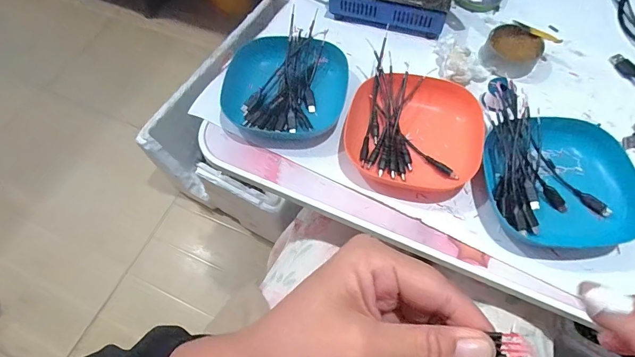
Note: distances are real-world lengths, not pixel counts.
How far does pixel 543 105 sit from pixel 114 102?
3.858 ft

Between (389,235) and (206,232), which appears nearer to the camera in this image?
(389,235)

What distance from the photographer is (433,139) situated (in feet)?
1.405

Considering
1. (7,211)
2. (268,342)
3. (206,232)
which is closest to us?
(268,342)

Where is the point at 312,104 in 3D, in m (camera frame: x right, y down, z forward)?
(-0.006, -0.086, 0.454)

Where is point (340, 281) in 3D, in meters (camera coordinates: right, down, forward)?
(0.011, 0.048, 0.183)

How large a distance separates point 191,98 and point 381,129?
0.551 metres

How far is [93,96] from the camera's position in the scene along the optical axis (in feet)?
3.870

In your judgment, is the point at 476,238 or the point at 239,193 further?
the point at 239,193

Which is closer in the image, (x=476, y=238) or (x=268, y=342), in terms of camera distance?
(x=268, y=342)

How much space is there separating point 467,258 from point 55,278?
0.978 metres

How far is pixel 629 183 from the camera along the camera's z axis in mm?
372

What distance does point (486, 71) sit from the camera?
47.3 cm

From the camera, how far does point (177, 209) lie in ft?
3.140

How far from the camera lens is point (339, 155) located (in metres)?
0.426

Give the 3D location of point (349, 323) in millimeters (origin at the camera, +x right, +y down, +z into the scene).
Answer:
(14, 64, 172)

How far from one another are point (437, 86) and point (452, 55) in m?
0.045

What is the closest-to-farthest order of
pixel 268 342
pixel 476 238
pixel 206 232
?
pixel 268 342
pixel 476 238
pixel 206 232

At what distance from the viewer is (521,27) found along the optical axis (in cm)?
47.4

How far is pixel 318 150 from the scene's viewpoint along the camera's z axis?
431 mm

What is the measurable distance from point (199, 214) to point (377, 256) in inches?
33.02

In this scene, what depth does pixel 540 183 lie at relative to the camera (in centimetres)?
39.2

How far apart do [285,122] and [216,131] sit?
0.081m
